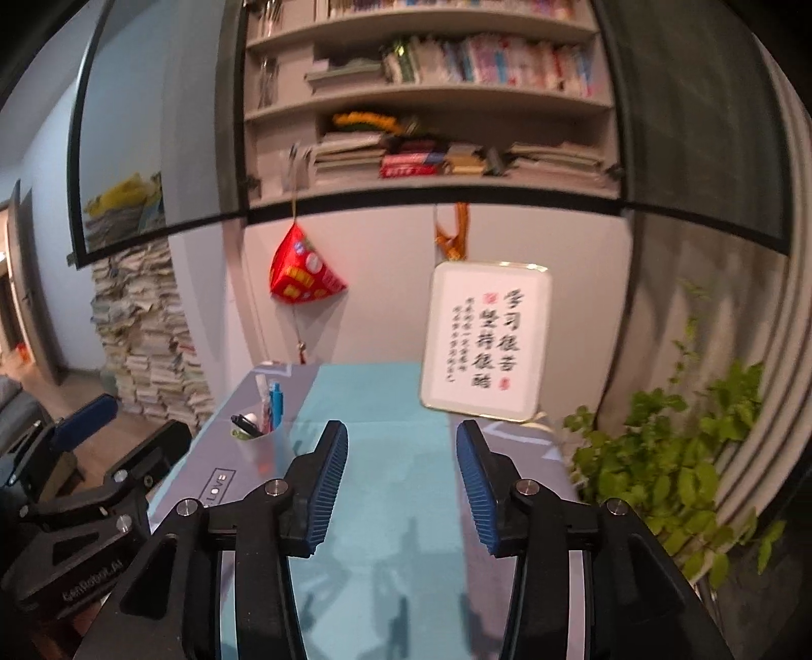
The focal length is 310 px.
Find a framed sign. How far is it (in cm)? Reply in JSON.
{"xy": [488, 312], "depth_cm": 46.7}
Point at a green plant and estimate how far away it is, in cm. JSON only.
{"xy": [658, 466], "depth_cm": 42.9}
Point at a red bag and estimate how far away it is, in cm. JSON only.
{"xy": [300, 275], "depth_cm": 65.4}
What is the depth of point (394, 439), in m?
0.445
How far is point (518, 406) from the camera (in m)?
0.453
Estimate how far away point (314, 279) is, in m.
0.688
